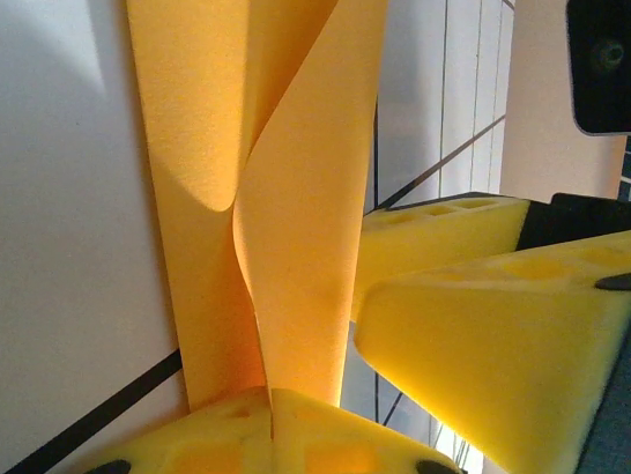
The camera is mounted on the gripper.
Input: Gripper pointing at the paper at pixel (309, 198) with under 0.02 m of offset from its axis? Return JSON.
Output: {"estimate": false}
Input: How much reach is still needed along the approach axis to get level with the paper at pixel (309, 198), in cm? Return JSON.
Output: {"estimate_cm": 1.7}
